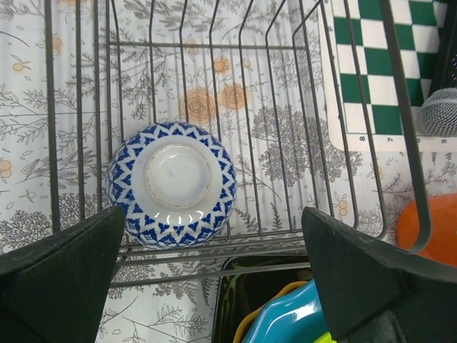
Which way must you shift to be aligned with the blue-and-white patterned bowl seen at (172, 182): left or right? left
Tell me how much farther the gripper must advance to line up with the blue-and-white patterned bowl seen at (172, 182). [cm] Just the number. 6
